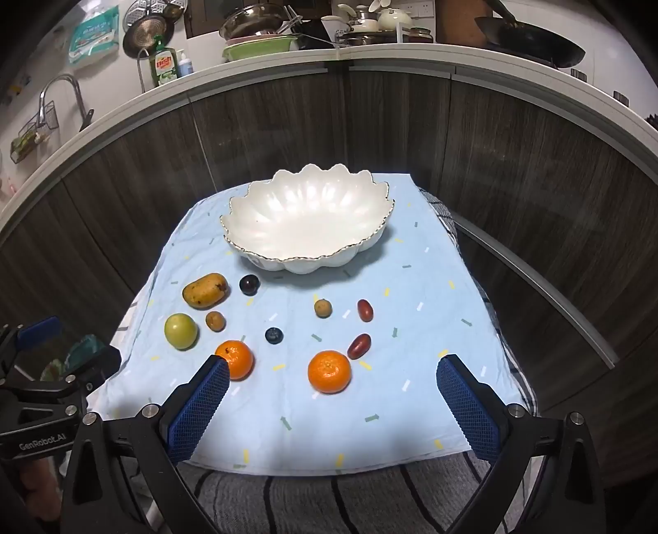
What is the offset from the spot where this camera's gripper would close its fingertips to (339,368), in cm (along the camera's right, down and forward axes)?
(0.5, 4.8, 11.1)

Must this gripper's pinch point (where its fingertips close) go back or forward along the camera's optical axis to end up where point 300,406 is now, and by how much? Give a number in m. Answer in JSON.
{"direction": "forward", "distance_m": 0.114}

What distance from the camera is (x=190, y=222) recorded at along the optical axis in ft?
1.63

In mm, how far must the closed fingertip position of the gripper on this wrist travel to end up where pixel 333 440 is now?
147

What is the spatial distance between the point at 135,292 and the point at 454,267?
0.87 m

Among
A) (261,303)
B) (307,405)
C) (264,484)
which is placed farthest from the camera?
(261,303)

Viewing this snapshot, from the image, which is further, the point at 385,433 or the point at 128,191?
the point at 128,191

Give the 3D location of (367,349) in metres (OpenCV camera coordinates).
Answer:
(0.038, 0.076, 0.276)

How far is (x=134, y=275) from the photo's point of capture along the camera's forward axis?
60.5 centimetres

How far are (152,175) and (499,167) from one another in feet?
2.60

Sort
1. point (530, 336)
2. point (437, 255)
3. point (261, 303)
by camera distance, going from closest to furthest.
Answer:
point (261, 303)
point (437, 255)
point (530, 336)

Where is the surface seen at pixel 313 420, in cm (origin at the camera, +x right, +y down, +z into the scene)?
(-2.0, 14.1, 23.2)

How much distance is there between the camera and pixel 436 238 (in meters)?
0.40

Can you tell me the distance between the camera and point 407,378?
0.25 meters

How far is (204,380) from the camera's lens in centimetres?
8.1

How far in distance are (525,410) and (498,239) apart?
20.09 inches

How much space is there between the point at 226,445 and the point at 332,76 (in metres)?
0.87

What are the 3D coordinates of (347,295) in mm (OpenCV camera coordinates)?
(20, 17, 342)

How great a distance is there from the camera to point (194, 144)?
0.50 metres

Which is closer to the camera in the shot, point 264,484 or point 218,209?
point 264,484

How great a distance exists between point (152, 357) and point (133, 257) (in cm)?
47.7

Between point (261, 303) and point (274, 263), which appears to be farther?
point (261, 303)

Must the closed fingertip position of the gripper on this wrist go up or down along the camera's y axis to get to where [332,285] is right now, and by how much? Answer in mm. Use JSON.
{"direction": "up", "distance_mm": 32}

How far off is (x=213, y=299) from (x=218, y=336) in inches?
2.21

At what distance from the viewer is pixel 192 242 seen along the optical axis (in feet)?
1.46

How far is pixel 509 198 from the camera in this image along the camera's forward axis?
38.3 centimetres

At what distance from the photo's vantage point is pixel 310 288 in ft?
1.17
